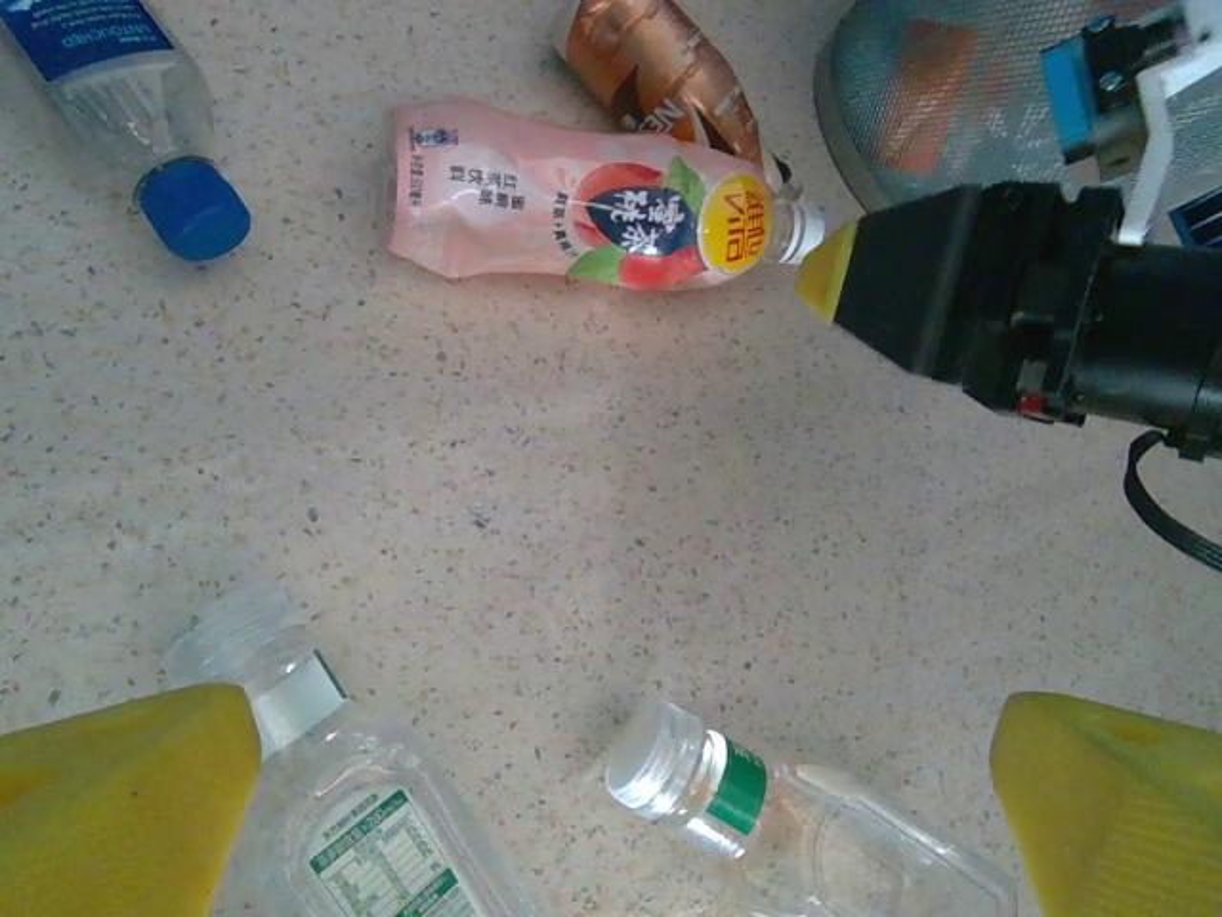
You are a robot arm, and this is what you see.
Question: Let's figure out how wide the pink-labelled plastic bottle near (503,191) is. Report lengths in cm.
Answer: Approximately 6.1 centimetres.

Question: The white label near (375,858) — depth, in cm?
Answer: Approximately 20.3 centimetres.

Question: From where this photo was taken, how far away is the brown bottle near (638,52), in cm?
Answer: It's roughly 34.9 centimetres from the lens.

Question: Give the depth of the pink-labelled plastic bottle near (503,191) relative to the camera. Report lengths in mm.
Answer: 292 millimetres.

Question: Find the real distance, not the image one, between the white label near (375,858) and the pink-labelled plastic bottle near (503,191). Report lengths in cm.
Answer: It comes to 23.3 centimetres.

